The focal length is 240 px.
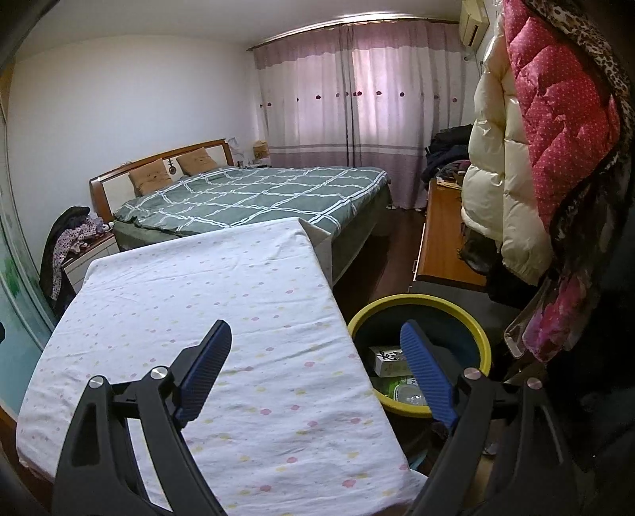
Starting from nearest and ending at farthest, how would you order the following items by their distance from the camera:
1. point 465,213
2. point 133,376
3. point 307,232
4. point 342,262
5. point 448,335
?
point 133,376
point 448,335
point 465,213
point 307,232
point 342,262

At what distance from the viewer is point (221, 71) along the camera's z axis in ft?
8.087

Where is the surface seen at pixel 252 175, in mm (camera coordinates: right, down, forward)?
(-667, -894, 2441)

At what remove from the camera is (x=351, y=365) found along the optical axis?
256 millimetres

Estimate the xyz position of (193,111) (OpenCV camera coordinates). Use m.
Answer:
(-1.517, -1.841, 2.345)

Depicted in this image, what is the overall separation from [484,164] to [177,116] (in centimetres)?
308.4

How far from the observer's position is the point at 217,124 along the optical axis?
2729mm

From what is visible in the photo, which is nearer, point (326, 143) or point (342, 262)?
point (342, 262)

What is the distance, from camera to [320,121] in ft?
9.387

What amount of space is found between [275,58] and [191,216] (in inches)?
115.04

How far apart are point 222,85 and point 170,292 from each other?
3451 mm

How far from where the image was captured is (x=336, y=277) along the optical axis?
4.231 feet

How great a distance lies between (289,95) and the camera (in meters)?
2.856

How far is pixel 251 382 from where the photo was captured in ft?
0.788

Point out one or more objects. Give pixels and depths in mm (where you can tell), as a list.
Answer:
- green-and-white packet (395, 382)
- white printed box (387, 359): 365 mm

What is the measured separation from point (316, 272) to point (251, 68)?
3965 millimetres

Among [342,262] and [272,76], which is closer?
[342,262]

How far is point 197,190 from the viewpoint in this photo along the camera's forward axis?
209.7 cm
